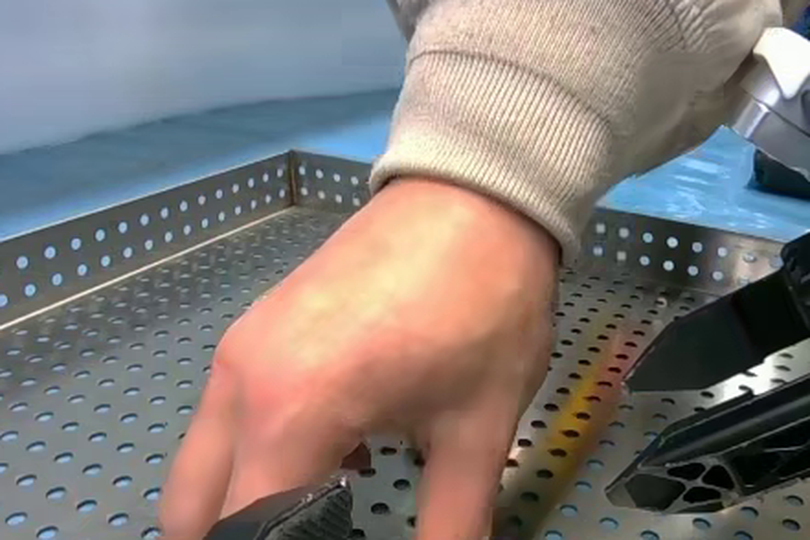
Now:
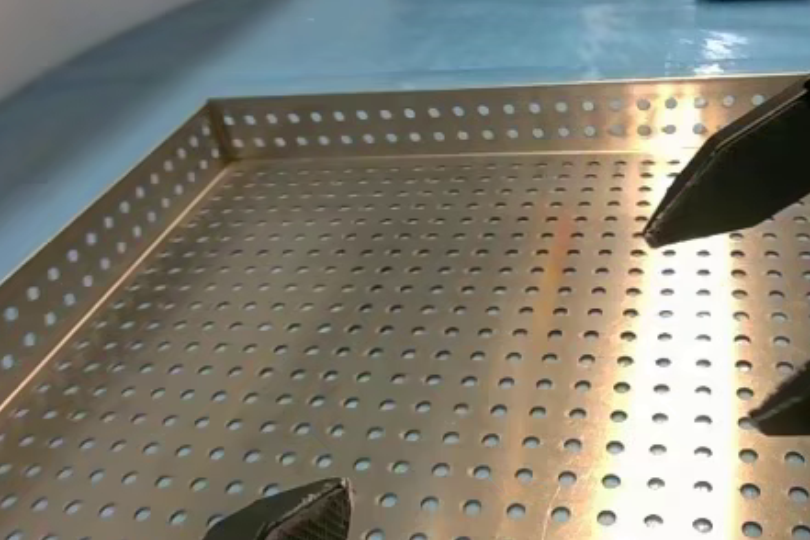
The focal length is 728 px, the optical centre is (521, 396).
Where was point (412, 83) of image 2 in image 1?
hidden
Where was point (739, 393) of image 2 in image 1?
hidden
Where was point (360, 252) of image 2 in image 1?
hidden
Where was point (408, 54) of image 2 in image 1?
hidden
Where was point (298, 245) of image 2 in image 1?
hidden
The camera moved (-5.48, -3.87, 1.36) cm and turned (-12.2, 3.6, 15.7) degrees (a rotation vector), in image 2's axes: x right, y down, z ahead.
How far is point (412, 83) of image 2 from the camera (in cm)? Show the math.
Match in image 1: hidden, so can't triangulate
Estimated depth ≈ 52.2 cm
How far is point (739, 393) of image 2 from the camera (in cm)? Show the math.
Match in image 1: hidden, so can't triangulate
Estimated depth ≈ 26.5 cm
